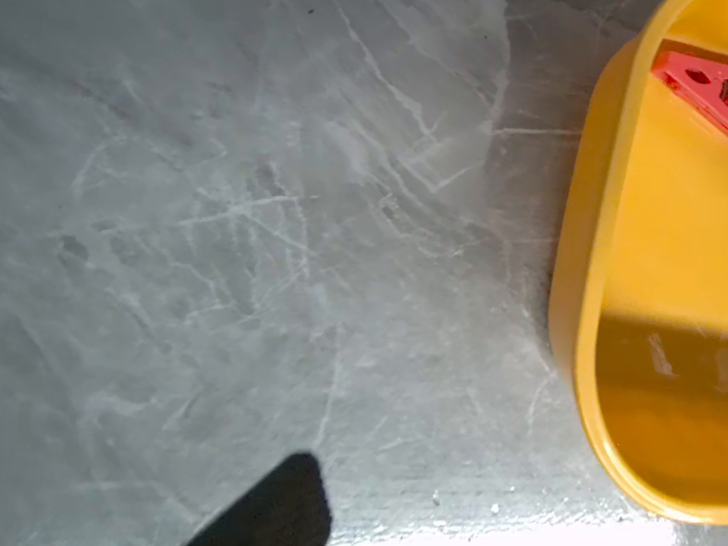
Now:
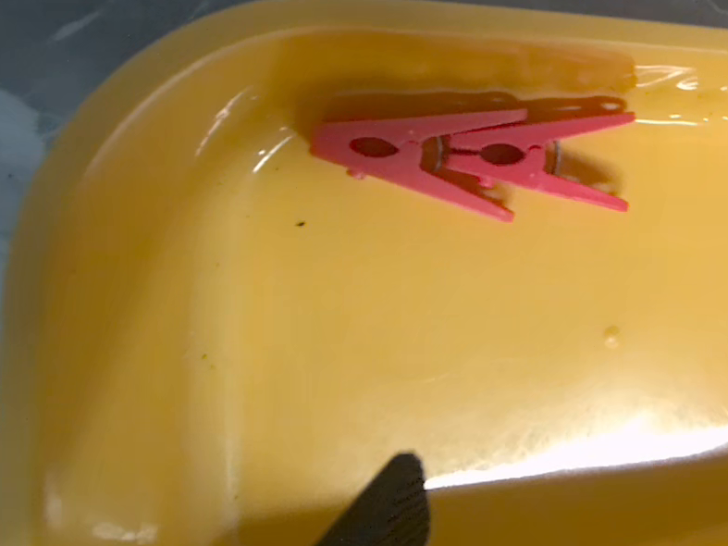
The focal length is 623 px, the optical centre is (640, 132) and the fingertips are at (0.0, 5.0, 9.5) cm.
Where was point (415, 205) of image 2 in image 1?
[706, 122]
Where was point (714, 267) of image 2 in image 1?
out of view
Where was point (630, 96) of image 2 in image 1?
out of view
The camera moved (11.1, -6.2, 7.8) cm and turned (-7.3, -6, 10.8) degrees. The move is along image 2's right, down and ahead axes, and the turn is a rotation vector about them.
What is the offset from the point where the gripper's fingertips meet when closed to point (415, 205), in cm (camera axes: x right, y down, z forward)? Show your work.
Same point in image 1: (706, 122)
Lens distortion: small
Without the rotation = (706, 122) rotated by (7.3, 6, -10.8) degrees = (763, 23)
Shift in x = 763 - 415 = 348 px
Pixels from centre = 763 - 640 = 123 px
Depth = (focal length × move right - pixels from centre × move ahead) / shift = (623 × 11.1 - 123 × 7.8) / 348 = (6915.3 - 959.4) / 348 = 5955.9 / 348 = 17.1 cm
Right of the camera = (x - centre x) × depth / focal length = (415 - 640) × 17.1 / 623 = -6.2 cm
Down from the camera = (y - centre y) × depth / focal length = (205 - 132) × 17.1 / 623 = 2.0 cm
Offset = (right, down, depth) - fingertips = (-6.2, 2.0, 17.1) - (0.0, 5.0, 9.5) = (-6.2, -3.0, 7.6) cm
Would the fingertips close on that exact spot? no
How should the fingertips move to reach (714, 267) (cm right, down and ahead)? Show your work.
Same point in image 1: out of view, so can't triangulate
Depth ≈ 20.9 cm
Right of the camera ≈ 2.5 cm
Down from the camera ≈ 4.3 cm
Offset = (right, down, depth) - fingertips = (2.5, 4.3, 20.9) - (0.0, 5.0, 9.5) = (2.5, -0.7, 11.4) cm
Would the fingertips close on that exact spot? no
